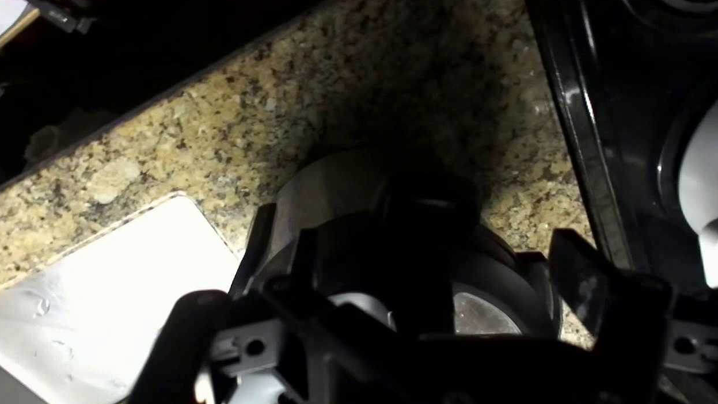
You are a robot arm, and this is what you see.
Q: What is the distance between the spot at pixel (137, 359) and the spot at pixel (672, 38), measured point to point, in millimeters? Reply in plain English.
A: Measured in 3D, the distance from the spot at pixel (137, 359) to the spot at pixel (672, 38) is 885 millimetres.
Q: Give a pixel on a stove, and its distance along the optical axis in millimeters.
A: (643, 112), 436 millimetres
